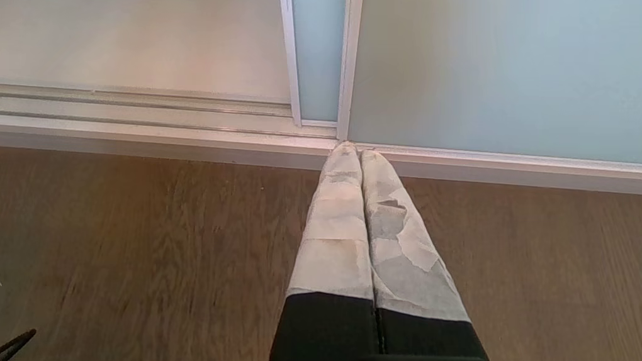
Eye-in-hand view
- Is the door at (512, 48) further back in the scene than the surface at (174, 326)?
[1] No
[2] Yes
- 1
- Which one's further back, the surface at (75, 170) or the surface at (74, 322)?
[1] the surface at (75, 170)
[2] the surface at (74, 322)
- 1
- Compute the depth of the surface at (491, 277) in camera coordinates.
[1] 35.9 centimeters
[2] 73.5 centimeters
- 2
